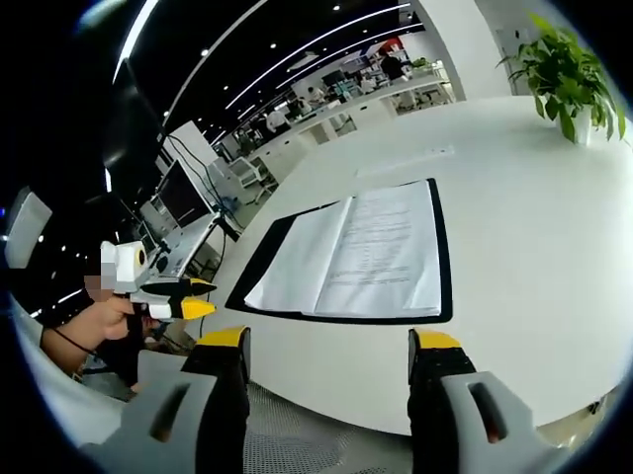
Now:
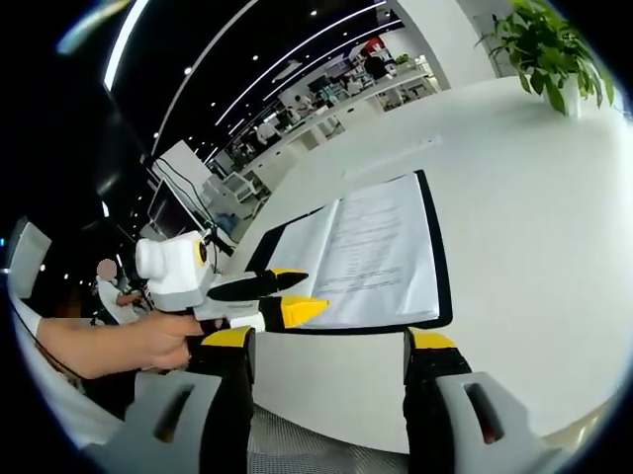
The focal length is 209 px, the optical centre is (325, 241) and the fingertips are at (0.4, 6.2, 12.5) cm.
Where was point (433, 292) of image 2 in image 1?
[437, 291]
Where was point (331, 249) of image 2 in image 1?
[344, 244]
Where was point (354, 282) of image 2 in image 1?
[365, 277]
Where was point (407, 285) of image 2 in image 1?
[415, 283]
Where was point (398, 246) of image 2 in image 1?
[408, 247]
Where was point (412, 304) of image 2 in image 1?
[418, 301]
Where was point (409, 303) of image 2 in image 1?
[416, 299]
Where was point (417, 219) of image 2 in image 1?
[427, 224]
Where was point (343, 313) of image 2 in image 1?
[354, 304]
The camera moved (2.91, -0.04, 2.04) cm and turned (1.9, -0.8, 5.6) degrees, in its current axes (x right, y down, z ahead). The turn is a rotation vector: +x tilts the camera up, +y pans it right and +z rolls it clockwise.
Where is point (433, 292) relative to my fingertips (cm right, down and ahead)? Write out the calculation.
In image 1: (437, 291)
Lens distortion: too large to triangulate
Estimated depth ≈ 20.3 cm
Right of the camera ≈ 11.9 cm
Down from the camera ≈ 5.6 cm
Offset = (right, down, depth) − fingertips = (11.9, 5.6, 20.3) − (0.4, 6.2, 12.5) = (11.5, -0.6, 7.8) cm
Between the fingers? no
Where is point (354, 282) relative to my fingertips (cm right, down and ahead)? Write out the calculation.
In image 1: (365, 277)
Lens distortion: small
Corrected for the turn = (365, 277) rotated by (-1.9, 0.8, -5.6) degrees = (372, 280)
Shift in x = 372 − 354 = 18 px
Pixels from centre = 372 − 325 = 47 px
Depth = (focal length × move right − pixels from centre × move ahead) ÷ shift = (209 × 2.91 − 47 × 2.04) ÷ 18 = (608.19 − 95.88) ÷ 18 = 512.31 ÷ 18 = 28.5 cm
Right of the camera ≈ 4.1 cm
Down from the camera ≈ 5.7 cm
Offset = (right, down, depth) − fingertips = (4.1, 5.7, 28.5) − (0.4, 6.2, 12.5) = (3.7, -0.5, 16.0) cm
Between the fingers? no
